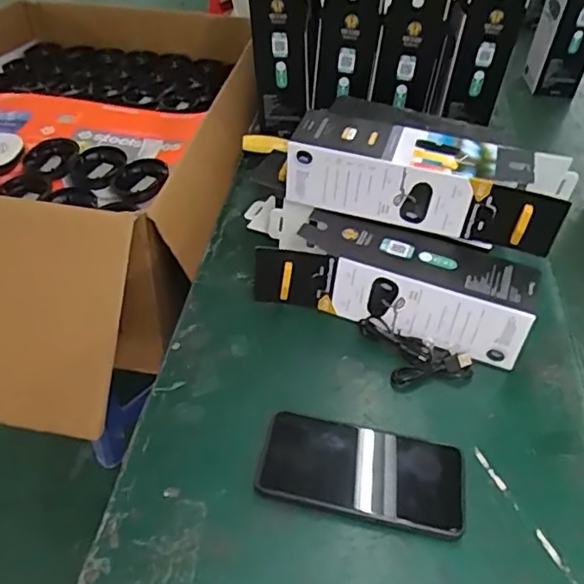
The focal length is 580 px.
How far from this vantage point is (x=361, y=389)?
0.540 metres

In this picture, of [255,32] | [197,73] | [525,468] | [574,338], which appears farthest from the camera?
[197,73]

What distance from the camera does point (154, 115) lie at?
1.009 meters

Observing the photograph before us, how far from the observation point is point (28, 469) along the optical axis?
4.072 feet

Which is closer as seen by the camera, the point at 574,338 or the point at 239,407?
the point at 239,407

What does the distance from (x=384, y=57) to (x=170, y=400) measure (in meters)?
0.503

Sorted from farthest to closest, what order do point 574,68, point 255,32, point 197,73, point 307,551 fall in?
1. point 197,73
2. point 574,68
3. point 255,32
4. point 307,551

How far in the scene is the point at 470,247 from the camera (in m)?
0.593

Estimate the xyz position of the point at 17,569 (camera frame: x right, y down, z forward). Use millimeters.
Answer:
(-581, 587, 1235)

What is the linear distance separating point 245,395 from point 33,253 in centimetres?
36.0

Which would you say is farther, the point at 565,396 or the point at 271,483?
the point at 565,396

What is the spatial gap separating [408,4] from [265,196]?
0.950 feet

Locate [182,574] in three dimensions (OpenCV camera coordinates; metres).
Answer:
(-0.080, 0.205, 0.426)

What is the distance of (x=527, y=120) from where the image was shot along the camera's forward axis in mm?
1025

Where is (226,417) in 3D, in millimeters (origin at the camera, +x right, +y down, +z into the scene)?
(-57, 110, 511)

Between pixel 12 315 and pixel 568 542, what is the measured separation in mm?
649

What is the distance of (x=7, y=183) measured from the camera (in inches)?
32.74

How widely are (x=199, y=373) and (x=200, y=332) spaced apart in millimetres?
52

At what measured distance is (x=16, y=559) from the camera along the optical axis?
4.060 ft

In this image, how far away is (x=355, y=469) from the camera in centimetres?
48.1

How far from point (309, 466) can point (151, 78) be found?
0.944 metres

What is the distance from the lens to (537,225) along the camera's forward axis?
21.45 inches
